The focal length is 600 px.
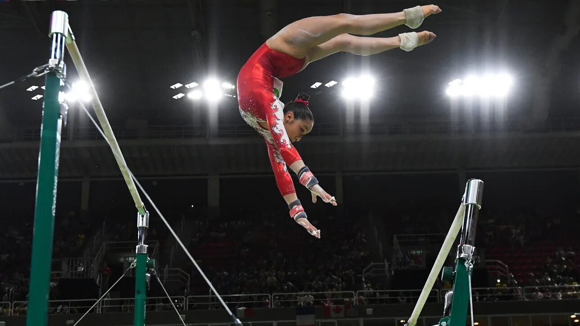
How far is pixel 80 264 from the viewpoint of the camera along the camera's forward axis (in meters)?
14.4

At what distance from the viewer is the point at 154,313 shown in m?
11.9

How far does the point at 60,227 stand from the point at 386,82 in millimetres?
9992

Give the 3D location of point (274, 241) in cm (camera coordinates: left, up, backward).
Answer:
(43, -209, -1598)

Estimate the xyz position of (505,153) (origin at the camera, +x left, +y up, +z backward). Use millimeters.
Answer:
(-6441, 283, -17922)

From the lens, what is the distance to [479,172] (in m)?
18.9

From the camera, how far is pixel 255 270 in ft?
46.1

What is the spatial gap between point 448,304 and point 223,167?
51.3 feet

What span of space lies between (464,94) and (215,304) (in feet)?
28.2

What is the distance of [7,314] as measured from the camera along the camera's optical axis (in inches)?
476

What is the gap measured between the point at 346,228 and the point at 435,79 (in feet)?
15.5

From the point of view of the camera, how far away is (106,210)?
61.3 feet

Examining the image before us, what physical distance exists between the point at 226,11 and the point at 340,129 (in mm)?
4663

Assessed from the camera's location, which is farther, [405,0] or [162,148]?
[162,148]

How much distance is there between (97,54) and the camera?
1523 centimetres

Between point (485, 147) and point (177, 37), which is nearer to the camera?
point (177, 37)

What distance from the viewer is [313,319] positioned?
11.8 metres

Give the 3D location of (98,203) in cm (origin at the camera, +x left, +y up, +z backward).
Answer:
(602, -127, -1884)

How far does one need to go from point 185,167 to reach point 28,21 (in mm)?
6181

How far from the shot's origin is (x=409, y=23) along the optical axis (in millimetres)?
3221

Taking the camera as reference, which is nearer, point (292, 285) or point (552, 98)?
point (292, 285)
